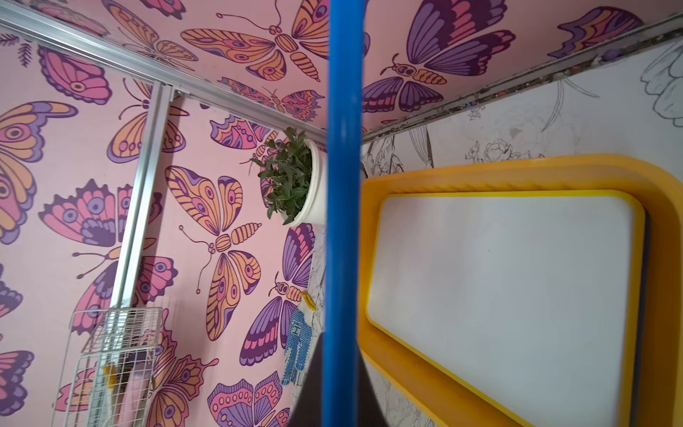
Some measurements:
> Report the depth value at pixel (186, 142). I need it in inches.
20.7 inches
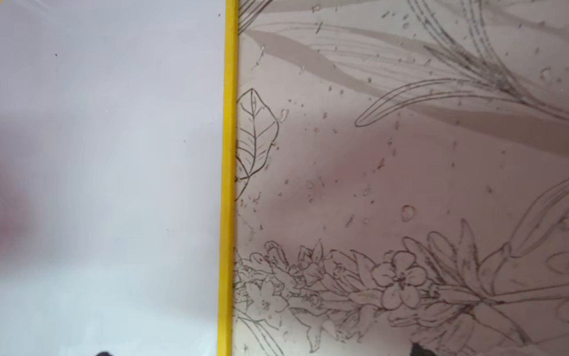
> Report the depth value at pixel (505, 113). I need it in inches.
5.0 inches
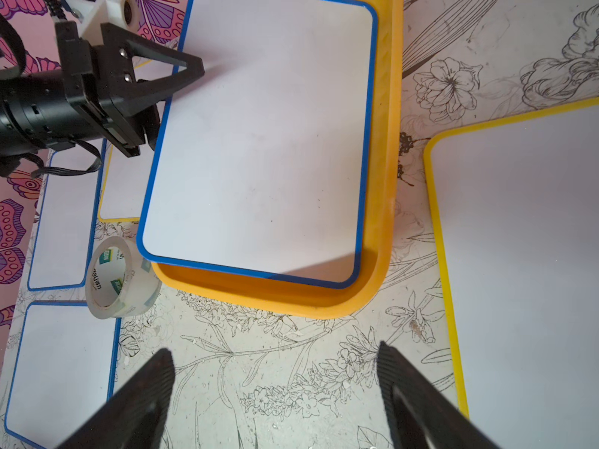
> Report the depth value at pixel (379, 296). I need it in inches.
9.6 inches
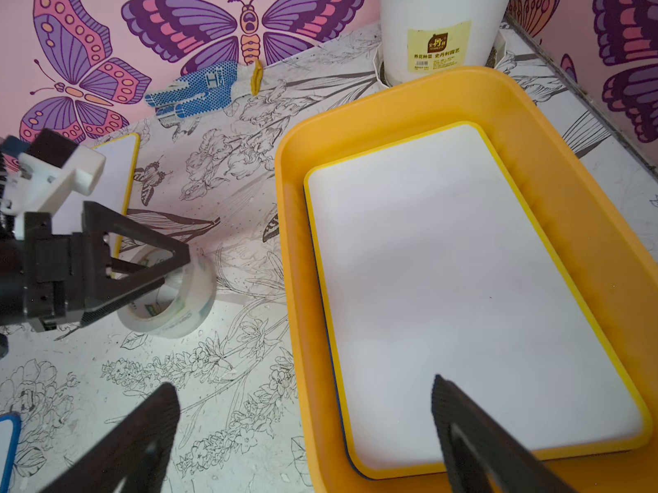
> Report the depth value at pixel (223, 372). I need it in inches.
11.6 inches
